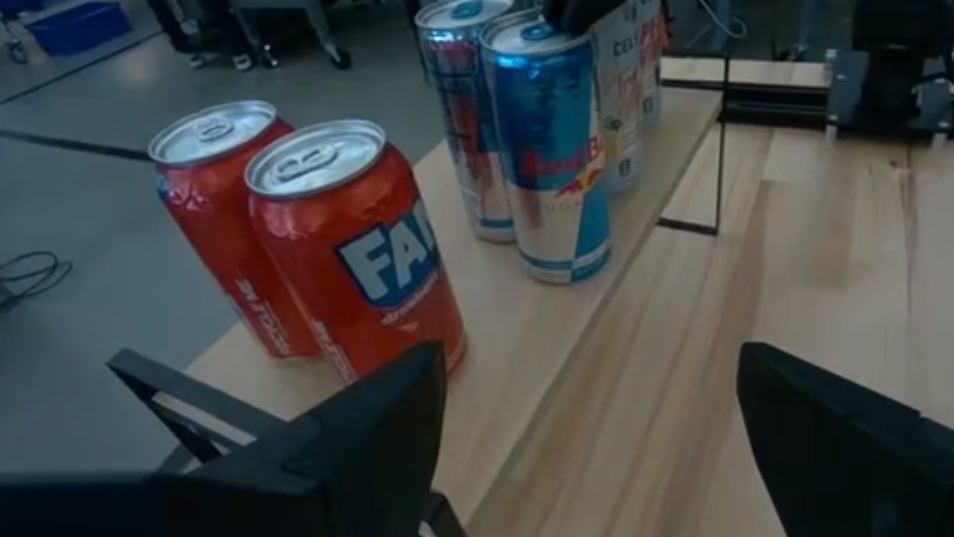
**Question:** How far must the end effector travel sideways and vertically to aim directly at the red can at x=203, y=150? (Unit: m)
**Answer:** left 0.154, up 0.020

**Question:** How far must the end effector travel sideways and vertically to aim directly at the silver-topped can at x=450, y=21? (Unit: m)
**Answer:** left 0.062, up 0.073

**Question:** How far must the end effector travel sideways and vertically to aim directly at the blue can at x=540, y=59? (Unit: m)
**Answer:** left 0.017, up 0.055

**Question:** How far does the TCP still need to travel forward to reach the level of the red can at x=203, y=150? (Unit: m) Digits only.
**Answer:** 0.146

**Question:** What advance is still needed to bring the fingertips level with the blue can at x=540, y=59? (Unit: m) Digits only.
**Answer:** 0.165

